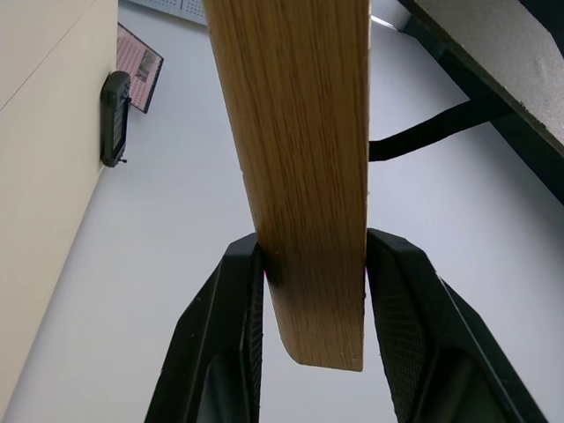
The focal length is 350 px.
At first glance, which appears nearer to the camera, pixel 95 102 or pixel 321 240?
pixel 321 240

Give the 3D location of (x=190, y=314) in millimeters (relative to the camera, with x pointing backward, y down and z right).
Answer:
(-67, 20, -16)

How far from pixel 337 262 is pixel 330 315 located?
2.2cm

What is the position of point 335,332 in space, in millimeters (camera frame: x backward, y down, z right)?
(-103, 36, 17)

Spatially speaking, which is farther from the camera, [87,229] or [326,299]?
[87,229]

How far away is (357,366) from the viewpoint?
0.371 ft

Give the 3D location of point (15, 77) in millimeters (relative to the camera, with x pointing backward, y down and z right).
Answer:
(-327, -127, -247)

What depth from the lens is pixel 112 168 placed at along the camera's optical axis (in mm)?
701

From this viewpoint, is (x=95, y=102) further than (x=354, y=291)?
Yes

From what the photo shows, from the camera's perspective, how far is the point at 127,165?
2.356 ft

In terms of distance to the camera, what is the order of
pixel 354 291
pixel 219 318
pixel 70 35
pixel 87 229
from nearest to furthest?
1. pixel 219 318
2. pixel 354 291
3. pixel 70 35
4. pixel 87 229

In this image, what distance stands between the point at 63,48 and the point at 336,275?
0.474 m

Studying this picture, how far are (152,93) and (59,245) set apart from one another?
1.472 ft

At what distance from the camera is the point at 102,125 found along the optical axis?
615 mm

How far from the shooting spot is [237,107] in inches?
2.75

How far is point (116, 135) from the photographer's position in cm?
63.5

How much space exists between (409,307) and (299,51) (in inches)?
2.04

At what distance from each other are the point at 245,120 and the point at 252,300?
0.036m

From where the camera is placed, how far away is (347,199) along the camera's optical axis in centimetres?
7.5

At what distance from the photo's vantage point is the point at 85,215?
0.629 meters

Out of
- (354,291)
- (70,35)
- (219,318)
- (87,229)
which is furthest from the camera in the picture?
(87,229)

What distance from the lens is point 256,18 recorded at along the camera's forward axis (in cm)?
6.1
